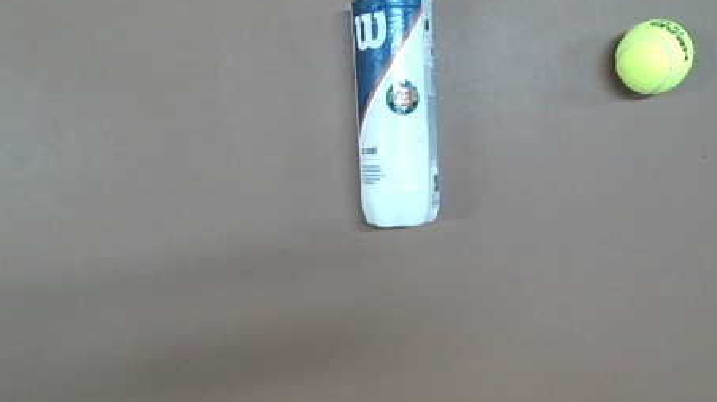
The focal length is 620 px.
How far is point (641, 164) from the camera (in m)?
0.618
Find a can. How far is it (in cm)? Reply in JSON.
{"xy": [391, 15], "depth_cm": 53.1}
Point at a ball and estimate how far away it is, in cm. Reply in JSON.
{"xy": [654, 50], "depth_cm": 54.7}
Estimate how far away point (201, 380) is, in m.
0.665
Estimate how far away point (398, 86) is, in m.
0.542
